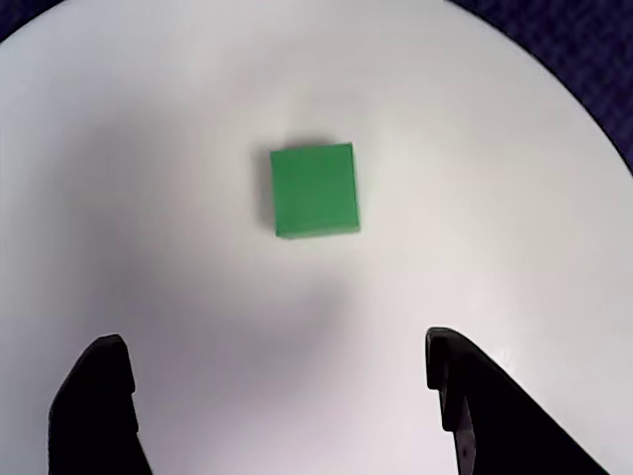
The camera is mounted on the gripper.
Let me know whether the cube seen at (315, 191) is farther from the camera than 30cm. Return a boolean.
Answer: False
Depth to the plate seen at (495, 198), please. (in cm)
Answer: 16.2cm
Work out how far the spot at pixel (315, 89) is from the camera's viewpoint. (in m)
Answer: 0.160m
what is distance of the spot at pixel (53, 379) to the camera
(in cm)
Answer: 14.9cm
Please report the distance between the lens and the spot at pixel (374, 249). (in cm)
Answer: 16.0cm
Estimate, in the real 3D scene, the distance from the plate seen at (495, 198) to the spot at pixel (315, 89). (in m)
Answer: 0.064m
